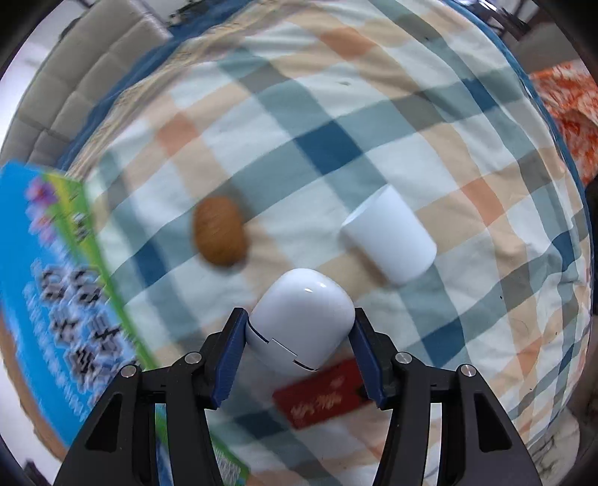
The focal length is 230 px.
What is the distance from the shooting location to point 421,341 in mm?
121

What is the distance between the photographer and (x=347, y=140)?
0.402 feet

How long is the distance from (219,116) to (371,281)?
145 millimetres

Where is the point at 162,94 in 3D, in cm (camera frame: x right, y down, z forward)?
(-11.1, -13.3, 13.4)

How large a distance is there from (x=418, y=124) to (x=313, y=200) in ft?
0.287

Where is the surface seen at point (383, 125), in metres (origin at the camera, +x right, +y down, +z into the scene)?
(0.054, -0.079, 0.119)

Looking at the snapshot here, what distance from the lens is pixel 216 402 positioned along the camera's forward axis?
2.44 inches

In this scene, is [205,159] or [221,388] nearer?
[221,388]

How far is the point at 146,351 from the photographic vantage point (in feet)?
0.473

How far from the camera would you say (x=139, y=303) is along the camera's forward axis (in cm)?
14.4

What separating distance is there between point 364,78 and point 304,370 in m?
0.182

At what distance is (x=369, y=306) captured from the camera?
0.125m

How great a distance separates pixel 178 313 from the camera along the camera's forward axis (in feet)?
0.459

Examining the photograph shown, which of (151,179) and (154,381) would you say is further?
(151,179)

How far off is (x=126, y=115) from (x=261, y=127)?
141mm

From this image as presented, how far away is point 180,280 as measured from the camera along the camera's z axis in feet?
0.457

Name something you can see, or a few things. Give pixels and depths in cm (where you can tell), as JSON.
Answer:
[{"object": "white case", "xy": [299, 322], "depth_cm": 10.3}, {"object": "box", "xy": [64, 284]}, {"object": "checked bedspread", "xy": [374, 123], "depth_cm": 11.9}]
